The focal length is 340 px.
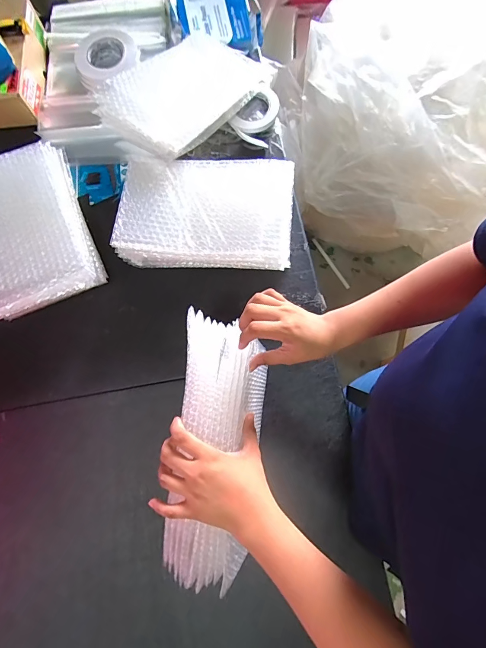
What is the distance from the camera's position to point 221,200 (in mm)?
591

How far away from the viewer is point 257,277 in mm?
631

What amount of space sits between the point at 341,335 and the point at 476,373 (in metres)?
0.218

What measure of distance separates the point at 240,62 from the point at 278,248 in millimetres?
416

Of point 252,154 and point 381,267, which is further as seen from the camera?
point 381,267

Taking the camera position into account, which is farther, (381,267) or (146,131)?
(381,267)

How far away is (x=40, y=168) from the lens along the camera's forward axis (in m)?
0.607

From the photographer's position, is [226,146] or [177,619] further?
[226,146]

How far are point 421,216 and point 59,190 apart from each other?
81.2 cm

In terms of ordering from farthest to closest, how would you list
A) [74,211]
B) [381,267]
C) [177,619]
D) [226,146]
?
[381,267], [226,146], [74,211], [177,619]

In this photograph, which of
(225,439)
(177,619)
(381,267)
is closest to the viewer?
(225,439)

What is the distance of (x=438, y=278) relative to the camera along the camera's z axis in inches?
14.45

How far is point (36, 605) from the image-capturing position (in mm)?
523

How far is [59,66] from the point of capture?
762 millimetres

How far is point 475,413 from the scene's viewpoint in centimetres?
19.0

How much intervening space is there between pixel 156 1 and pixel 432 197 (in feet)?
2.590

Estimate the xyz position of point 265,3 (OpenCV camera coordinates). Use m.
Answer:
(0.094, -1.328, 1.400)

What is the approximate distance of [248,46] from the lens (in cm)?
73.4

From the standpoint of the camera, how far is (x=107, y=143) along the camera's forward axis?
706 mm

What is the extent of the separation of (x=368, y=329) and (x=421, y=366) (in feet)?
0.621

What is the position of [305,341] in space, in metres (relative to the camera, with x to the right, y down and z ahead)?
(0.074, 0.020, 0.396)

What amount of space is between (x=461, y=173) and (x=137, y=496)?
37.92 inches

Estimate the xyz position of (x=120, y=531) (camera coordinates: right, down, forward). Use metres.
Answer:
(-0.200, 0.340, 0.552)
